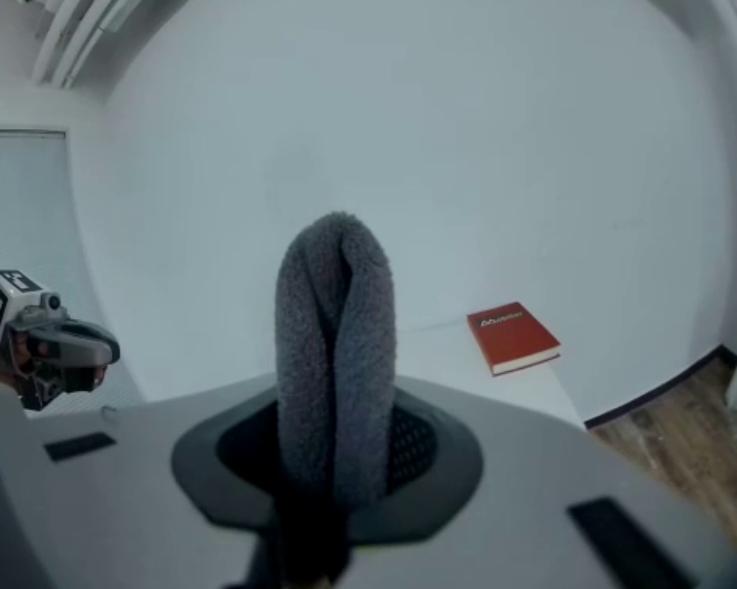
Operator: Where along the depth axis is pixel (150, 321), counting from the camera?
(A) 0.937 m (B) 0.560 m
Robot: (A)
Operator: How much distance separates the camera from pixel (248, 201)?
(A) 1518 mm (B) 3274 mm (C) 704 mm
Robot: (C)
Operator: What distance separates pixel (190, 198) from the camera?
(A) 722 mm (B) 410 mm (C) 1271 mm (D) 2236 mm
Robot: (A)
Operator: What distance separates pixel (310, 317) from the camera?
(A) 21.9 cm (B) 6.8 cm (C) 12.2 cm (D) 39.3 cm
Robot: (B)
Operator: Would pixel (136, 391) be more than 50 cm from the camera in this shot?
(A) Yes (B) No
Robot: (A)
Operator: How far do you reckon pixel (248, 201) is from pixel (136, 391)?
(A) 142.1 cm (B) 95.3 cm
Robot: (A)
